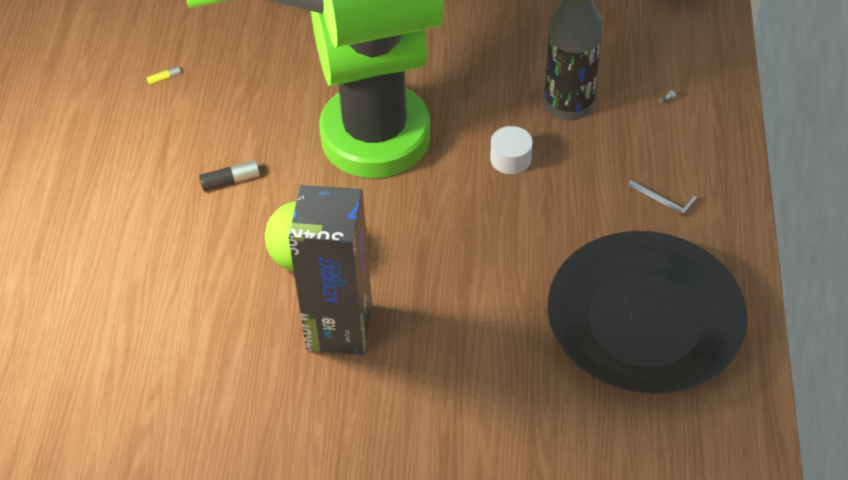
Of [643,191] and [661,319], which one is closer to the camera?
[661,319]

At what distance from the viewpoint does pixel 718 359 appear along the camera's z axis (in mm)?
1506

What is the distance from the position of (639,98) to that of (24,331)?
2.621 ft

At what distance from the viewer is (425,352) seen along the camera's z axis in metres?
1.54

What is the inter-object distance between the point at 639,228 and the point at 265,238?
1.431ft

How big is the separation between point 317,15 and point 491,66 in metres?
0.33

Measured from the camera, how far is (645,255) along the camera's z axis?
5.255 feet

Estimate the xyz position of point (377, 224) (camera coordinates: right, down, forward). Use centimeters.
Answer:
(-5.5, -1.8, 165.3)

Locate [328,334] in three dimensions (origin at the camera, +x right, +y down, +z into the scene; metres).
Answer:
(-0.103, 0.102, 1.515)

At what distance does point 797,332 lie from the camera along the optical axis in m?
2.26

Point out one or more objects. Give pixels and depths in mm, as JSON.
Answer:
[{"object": "hex key", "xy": [663, 200], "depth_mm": 1658}, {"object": "plate", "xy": [647, 312], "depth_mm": 1563}]

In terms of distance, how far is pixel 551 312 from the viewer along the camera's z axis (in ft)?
5.06

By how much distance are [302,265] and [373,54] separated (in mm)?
271

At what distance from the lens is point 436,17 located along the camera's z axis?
1.43 meters

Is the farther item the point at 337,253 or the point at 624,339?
the point at 624,339

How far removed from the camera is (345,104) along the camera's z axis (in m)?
1.66

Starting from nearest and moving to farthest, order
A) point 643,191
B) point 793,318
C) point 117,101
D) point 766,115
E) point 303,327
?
point 303,327 < point 643,191 < point 117,101 < point 793,318 < point 766,115

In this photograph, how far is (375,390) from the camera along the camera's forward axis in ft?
4.96
